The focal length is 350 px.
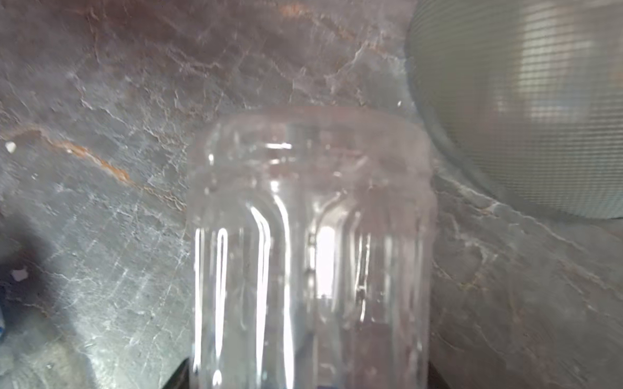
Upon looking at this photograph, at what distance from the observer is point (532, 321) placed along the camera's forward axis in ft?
0.718

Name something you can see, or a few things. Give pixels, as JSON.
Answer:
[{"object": "clear bottle", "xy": [310, 253]}]

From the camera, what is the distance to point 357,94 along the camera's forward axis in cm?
25.2

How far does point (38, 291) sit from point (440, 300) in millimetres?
235

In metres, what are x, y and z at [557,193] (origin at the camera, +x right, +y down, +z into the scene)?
(0.135, -0.001, 0.200)

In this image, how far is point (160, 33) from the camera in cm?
25.4

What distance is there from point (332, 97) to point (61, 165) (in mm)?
184

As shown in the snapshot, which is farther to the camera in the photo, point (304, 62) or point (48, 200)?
point (304, 62)

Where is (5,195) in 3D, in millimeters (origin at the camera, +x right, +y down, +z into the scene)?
(-191, 0, 214)

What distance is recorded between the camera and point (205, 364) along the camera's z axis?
72 mm

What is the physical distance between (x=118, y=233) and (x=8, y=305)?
0.068 metres

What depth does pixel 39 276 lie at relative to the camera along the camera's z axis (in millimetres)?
203

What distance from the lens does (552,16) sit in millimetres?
141

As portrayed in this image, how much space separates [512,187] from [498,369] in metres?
0.098

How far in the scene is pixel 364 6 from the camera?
0.274 meters

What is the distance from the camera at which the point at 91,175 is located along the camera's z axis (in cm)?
22.2

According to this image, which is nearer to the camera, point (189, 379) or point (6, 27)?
point (189, 379)

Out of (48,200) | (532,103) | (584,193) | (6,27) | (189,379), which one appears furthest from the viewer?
(6,27)
